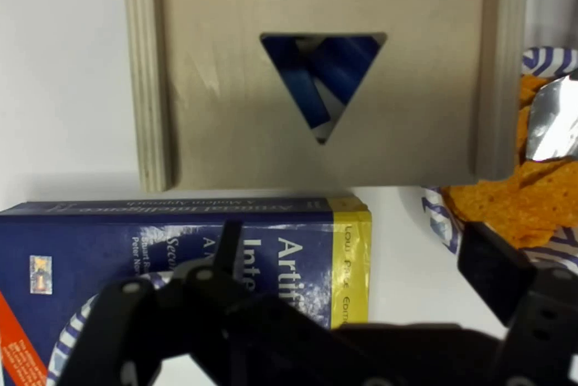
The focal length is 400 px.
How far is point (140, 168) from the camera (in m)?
0.154
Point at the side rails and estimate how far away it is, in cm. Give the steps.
Location: (150, 87)
Edges: (131, 91), (168, 87)
Apparent span = √((168 - 131)² + (91 - 87)²) = 37 px
True span ≈ 1.3 cm
Depth = focal length · true span / apparent span = 400 · 1.3 / 37 = 14.1 cm
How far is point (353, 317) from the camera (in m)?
0.268
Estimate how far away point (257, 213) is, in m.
0.261
